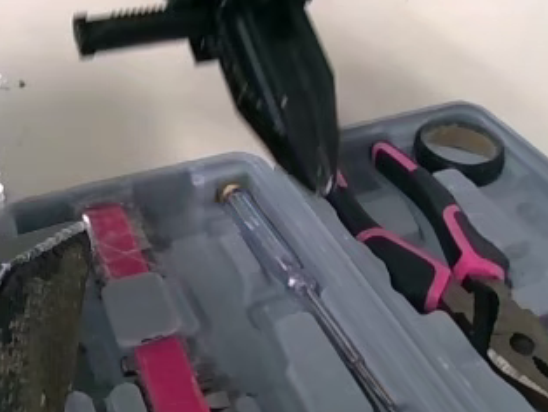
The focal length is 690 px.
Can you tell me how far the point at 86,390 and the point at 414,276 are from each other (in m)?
0.125

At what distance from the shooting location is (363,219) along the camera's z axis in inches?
11.24

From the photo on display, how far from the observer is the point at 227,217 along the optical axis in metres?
0.293

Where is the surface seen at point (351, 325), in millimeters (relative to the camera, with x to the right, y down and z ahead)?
(27, 42, 242)

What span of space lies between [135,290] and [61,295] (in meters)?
0.165

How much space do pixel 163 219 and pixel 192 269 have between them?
3.3 cm

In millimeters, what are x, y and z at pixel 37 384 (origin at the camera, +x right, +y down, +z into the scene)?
(-27, 20, 78)

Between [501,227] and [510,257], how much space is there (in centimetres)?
1.6

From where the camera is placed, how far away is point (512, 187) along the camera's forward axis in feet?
1.030

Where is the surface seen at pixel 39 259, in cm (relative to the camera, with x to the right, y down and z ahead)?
(-2.8, 0.6, 8.1)

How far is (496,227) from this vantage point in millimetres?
290

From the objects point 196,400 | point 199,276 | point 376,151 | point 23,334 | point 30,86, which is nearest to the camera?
point 23,334

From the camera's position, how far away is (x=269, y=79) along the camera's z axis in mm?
217

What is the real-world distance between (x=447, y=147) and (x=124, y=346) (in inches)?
7.03

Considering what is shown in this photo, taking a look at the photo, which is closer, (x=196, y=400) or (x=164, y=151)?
(x=196, y=400)

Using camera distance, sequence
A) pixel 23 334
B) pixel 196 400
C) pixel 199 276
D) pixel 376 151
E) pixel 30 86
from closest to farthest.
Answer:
1. pixel 23 334
2. pixel 196 400
3. pixel 199 276
4. pixel 376 151
5. pixel 30 86

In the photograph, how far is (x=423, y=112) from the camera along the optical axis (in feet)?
1.122

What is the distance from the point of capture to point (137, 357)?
0.748ft

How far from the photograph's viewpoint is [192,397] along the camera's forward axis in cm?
21.7

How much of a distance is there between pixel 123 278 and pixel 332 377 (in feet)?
0.279

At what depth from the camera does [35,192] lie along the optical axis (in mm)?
317

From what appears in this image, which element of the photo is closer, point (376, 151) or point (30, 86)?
point (376, 151)

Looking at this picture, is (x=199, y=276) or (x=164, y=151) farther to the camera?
(x=164, y=151)
